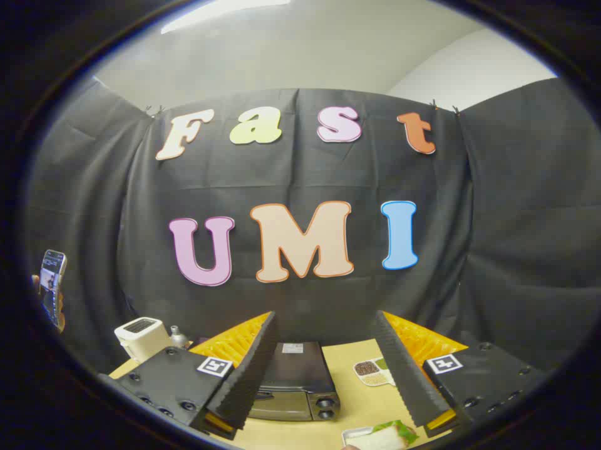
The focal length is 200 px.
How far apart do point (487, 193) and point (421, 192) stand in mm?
365

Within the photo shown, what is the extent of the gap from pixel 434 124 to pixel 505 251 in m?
0.86

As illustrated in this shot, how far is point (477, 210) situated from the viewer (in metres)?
0.72

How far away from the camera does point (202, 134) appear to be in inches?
32.57

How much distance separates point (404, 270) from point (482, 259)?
42.2 centimetres

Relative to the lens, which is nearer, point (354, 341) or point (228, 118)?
point (354, 341)

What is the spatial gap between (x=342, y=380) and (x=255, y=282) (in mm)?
510

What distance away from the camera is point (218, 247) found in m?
0.76

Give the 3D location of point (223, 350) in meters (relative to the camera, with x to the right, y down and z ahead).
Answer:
(-0.044, 0.074, 0.083)

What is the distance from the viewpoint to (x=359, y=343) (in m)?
0.68

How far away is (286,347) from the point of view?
42.8 cm

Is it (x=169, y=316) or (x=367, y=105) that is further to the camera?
(x=367, y=105)

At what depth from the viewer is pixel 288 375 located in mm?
303

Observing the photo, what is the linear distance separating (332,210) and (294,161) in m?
0.28

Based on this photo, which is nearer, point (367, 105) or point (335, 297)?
point (335, 297)

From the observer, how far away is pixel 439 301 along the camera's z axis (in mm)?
761

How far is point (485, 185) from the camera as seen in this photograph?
671mm

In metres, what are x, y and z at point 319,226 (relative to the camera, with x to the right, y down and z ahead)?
(0.070, 0.006, 0.756)

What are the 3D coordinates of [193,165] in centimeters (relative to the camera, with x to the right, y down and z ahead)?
(-48.9, -30.4, 80.2)

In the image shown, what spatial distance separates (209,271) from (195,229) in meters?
0.20

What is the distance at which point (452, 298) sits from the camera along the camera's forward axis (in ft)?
2.54
